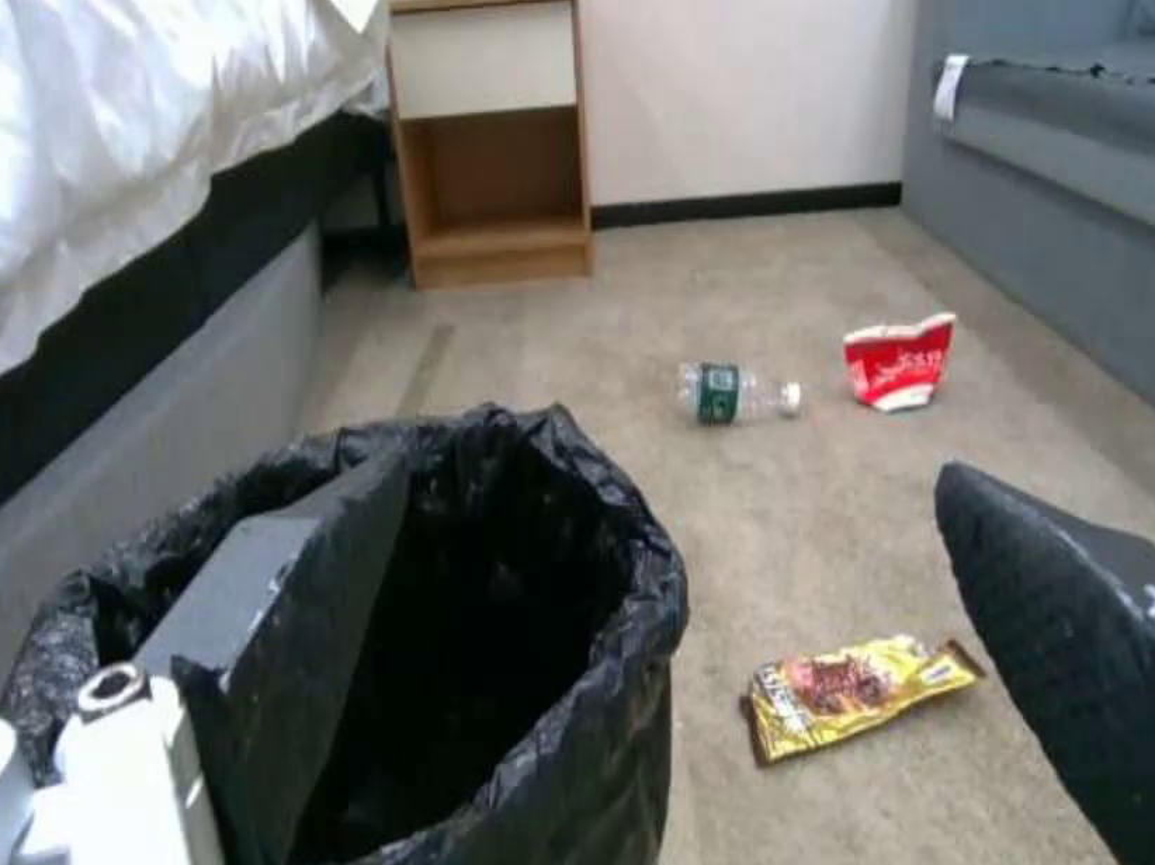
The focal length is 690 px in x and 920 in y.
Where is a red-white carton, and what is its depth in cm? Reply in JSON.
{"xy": [899, 361], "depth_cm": 100.3}
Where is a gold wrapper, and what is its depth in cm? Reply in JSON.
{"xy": [859, 684], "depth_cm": 61.1}
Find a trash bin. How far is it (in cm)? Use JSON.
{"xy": [507, 707], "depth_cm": 43.6}
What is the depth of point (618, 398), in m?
1.089
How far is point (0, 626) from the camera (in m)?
0.504
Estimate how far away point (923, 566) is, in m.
0.738
